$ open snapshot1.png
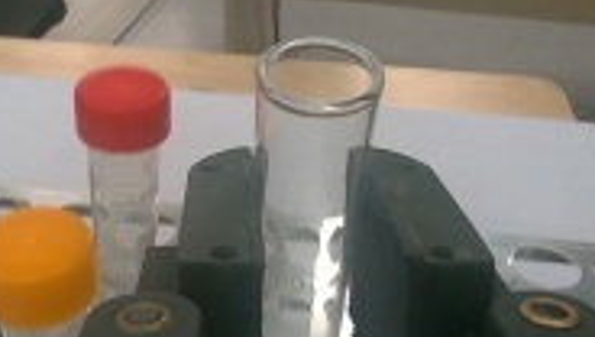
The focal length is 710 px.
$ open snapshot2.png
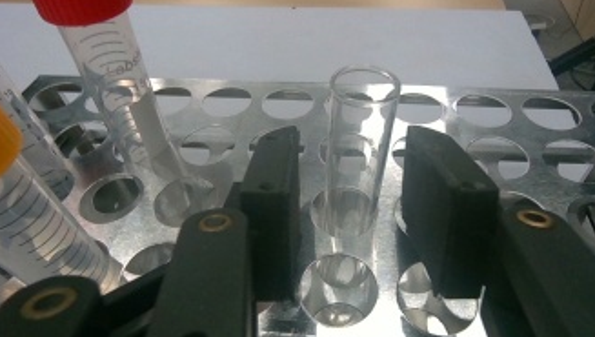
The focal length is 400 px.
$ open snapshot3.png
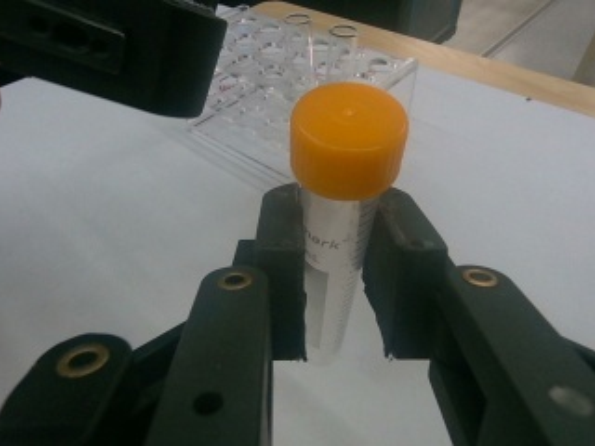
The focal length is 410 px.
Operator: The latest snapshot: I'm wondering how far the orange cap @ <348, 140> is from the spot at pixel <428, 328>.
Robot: 4.4 cm.
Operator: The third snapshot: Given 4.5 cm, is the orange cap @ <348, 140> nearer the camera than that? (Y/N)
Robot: N.
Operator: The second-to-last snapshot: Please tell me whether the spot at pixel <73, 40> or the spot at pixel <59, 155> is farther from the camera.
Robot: The spot at pixel <59, 155>.
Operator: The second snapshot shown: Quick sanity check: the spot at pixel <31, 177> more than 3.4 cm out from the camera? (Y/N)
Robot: Y.
